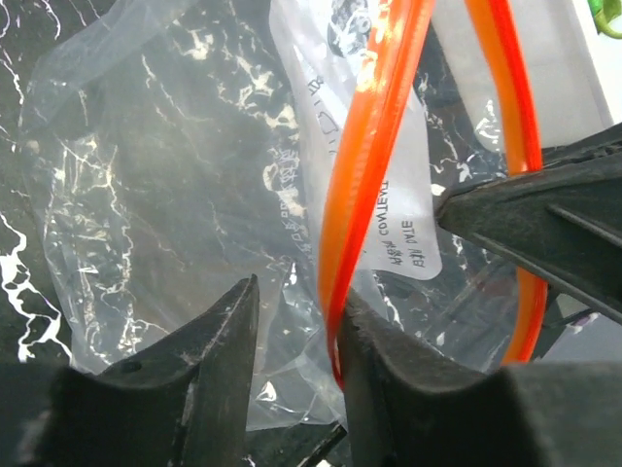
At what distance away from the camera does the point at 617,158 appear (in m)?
0.14

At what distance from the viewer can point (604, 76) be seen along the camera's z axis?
31.4 centimetres

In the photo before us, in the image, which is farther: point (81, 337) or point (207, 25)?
point (207, 25)

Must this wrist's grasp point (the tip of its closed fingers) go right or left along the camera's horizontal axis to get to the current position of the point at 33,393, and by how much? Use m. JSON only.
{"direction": "left", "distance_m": 0.018}

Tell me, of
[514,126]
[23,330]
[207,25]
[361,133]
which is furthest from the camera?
[207,25]

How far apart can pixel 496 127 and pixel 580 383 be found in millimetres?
439

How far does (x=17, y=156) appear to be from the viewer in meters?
0.25

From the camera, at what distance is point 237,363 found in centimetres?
11.4

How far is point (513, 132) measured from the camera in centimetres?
14.6

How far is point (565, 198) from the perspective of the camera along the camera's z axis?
0.14m

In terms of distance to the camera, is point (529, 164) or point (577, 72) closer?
point (529, 164)

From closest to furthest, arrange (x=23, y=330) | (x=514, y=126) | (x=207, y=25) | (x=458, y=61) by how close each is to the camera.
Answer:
1. (x=514, y=126)
2. (x=23, y=330)
3. (x=207, y=25)
4. (x=458, y=61)

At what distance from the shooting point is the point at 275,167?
0.34m

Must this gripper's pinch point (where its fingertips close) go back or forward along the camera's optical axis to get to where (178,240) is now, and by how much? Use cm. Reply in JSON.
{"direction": "forward", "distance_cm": 14.7}

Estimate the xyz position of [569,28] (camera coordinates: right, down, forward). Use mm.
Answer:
(192, -152, 314)

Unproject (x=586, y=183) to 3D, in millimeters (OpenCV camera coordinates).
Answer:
(91, -17, 140)

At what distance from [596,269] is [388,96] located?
10.1 cm

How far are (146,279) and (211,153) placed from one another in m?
0.10

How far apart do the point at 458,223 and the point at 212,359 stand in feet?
0.35

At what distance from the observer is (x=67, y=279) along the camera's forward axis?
10.25 inches

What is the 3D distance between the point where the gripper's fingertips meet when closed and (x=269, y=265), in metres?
0.18

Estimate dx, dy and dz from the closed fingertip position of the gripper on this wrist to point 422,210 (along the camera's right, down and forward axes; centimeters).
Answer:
(4.9, -2.9, 1.6)

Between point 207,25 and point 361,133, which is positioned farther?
point 207,25

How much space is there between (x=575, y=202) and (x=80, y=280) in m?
0.27

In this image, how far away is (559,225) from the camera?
0.482 feet

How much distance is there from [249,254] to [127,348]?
0.351 feet

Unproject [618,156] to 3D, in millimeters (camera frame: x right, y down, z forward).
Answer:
(100, -25, 138)
